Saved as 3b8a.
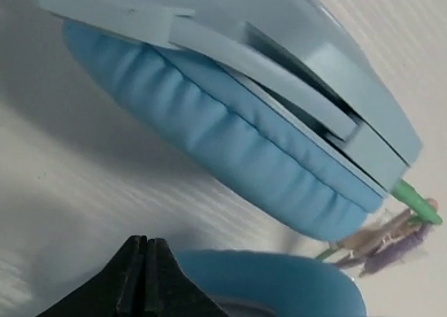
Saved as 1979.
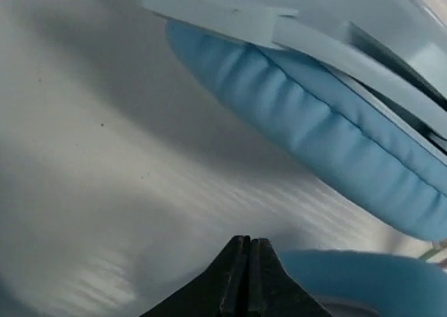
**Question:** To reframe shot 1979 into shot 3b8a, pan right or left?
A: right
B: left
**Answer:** A

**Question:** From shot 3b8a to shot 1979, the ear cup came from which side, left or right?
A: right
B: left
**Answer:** B

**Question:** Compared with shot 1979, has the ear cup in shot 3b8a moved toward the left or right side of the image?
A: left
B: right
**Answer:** A

